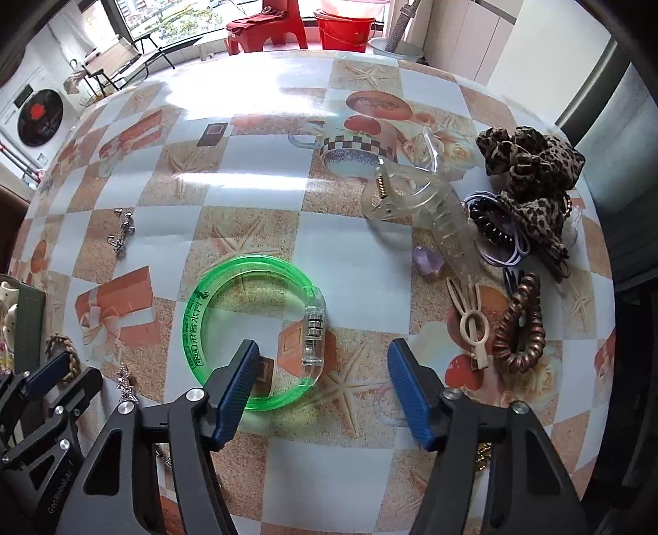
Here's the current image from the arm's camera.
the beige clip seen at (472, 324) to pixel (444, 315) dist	1.8 centimetres
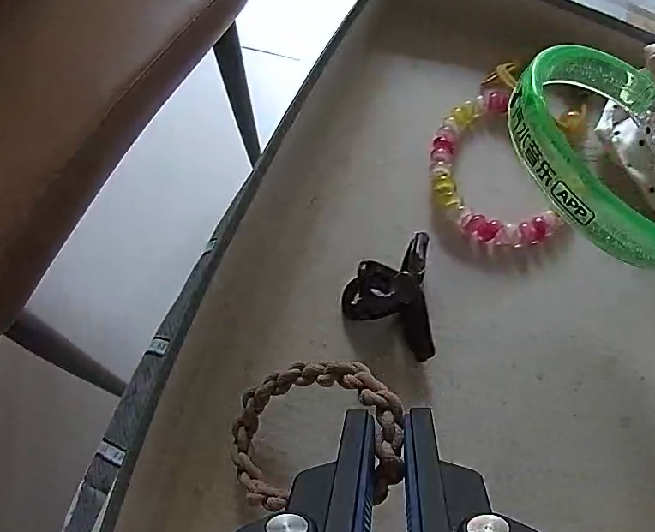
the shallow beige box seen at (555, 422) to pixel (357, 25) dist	17.9 centimetres
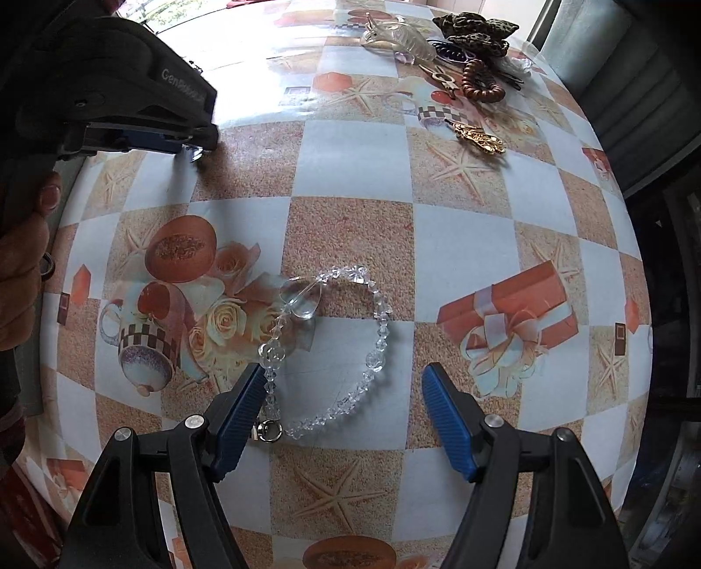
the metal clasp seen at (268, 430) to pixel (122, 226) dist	16.8 centimetres
